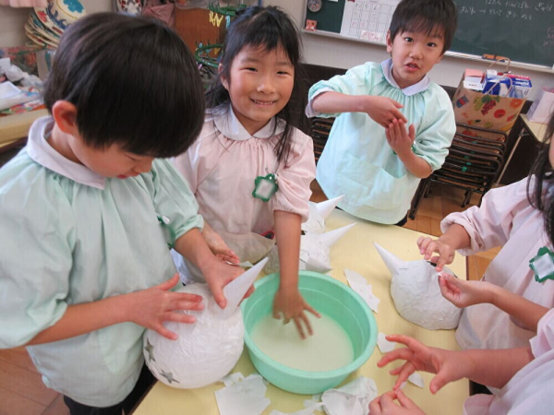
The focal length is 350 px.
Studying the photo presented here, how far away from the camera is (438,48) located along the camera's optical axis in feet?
3.61

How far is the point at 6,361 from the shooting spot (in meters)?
1.37

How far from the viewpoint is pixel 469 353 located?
66 centimetres

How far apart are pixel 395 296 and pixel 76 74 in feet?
2.56

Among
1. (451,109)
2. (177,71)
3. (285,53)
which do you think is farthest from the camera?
(451,109)

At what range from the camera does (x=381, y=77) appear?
1.24m

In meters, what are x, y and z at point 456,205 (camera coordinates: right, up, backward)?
(1.51, 0.02, -2.98)

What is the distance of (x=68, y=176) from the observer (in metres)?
0.51

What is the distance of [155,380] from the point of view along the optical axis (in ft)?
2.20

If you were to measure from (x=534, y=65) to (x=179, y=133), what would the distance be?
3221mm

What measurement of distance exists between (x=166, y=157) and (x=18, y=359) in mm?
1391

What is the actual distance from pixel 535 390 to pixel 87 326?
67cm

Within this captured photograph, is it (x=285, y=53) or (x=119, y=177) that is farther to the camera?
(x=285, y=53)

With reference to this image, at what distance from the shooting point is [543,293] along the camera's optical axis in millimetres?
723

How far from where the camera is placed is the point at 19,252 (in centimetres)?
46

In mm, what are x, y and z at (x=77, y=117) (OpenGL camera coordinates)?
(-249, 112, -440)

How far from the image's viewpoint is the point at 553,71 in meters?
2.69

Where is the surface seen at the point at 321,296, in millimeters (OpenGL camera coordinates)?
(104, -208, -824)

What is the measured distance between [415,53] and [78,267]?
1066mm

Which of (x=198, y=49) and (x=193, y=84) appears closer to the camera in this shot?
(x=193, y=84)

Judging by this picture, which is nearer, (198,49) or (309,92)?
(309,92)

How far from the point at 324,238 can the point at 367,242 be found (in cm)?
20

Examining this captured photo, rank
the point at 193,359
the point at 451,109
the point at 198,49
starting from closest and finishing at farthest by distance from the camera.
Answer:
the point at 193,359 → the point at 451,109 → the point at 198,49
